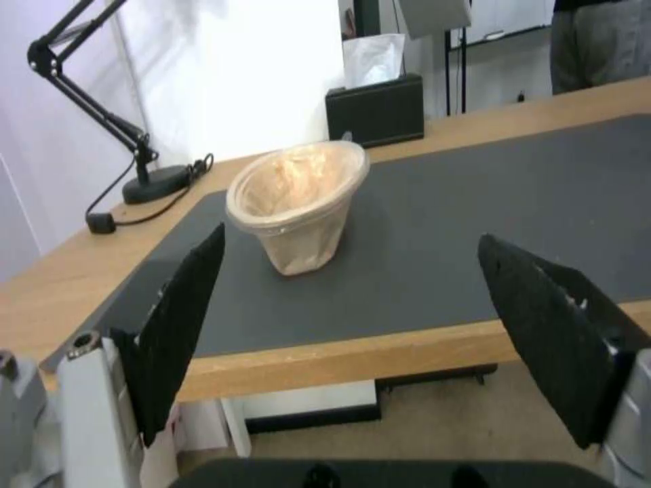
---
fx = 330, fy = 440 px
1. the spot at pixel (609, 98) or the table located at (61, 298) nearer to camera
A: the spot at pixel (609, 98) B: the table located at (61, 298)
B
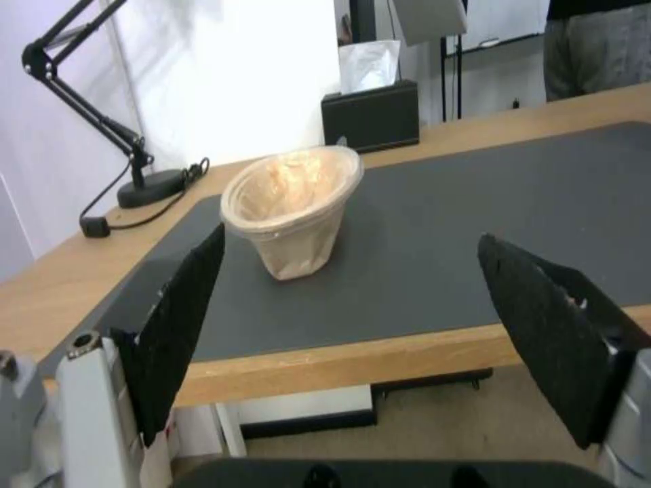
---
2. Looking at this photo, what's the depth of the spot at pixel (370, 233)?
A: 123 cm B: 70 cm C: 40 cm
C
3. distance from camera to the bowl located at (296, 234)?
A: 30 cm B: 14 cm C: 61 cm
A
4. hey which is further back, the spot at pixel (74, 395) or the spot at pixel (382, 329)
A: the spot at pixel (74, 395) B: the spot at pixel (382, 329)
B
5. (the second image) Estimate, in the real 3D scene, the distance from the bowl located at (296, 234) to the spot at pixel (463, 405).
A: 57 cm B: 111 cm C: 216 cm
B
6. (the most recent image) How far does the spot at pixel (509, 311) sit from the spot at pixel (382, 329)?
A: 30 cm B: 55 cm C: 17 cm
C
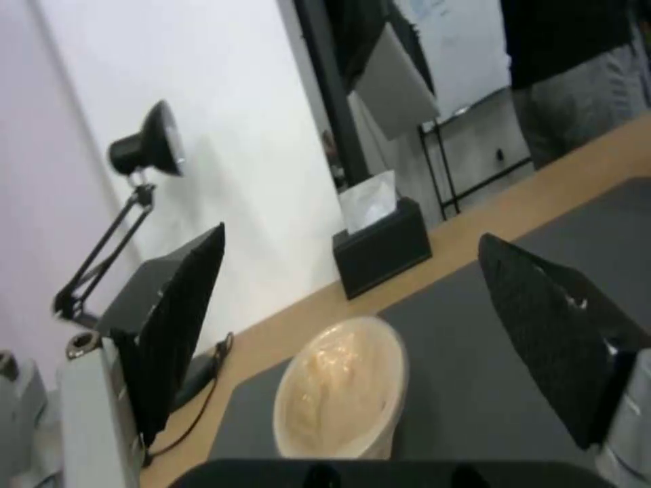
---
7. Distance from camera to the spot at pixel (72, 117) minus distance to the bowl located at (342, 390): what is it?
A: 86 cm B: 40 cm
B
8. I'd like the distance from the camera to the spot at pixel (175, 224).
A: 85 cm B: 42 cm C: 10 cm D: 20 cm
A
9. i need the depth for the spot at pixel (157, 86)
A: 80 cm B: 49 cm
A
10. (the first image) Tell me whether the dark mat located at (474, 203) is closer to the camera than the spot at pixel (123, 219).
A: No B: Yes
B
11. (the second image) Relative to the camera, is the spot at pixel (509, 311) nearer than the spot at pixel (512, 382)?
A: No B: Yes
B
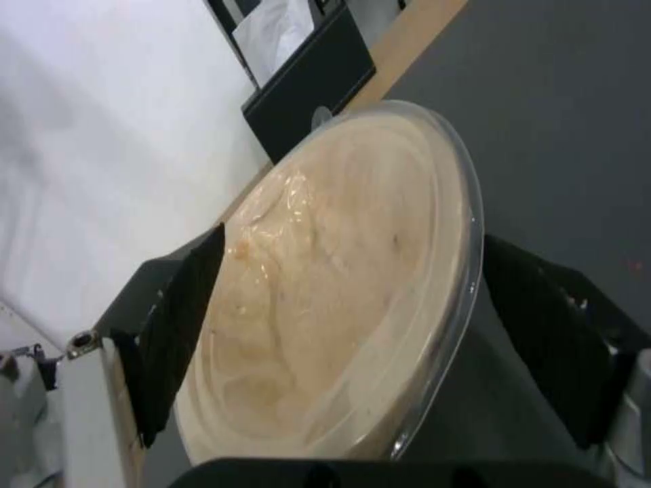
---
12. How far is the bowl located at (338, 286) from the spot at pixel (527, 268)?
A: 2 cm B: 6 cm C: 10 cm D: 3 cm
C
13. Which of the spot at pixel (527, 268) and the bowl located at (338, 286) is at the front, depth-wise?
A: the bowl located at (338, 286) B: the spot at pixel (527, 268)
B
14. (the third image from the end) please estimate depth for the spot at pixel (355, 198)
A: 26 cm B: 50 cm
B
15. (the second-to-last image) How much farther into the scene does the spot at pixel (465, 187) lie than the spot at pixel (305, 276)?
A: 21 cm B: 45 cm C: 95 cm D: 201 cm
D
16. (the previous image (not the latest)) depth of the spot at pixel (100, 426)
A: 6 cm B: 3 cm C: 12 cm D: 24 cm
A
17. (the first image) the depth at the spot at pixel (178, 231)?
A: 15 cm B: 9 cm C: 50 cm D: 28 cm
C
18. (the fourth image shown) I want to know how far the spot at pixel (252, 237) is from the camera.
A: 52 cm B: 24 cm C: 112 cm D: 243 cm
B
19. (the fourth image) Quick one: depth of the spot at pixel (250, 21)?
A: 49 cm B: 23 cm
A
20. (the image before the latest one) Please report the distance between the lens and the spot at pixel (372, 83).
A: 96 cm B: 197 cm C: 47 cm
B
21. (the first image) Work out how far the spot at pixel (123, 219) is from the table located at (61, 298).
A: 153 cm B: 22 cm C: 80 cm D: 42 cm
B
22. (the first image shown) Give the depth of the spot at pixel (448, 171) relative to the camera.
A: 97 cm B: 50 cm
B
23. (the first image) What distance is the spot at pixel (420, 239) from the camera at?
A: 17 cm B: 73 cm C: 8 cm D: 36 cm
D
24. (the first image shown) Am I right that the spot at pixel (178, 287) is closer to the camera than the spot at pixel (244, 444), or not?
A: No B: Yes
B
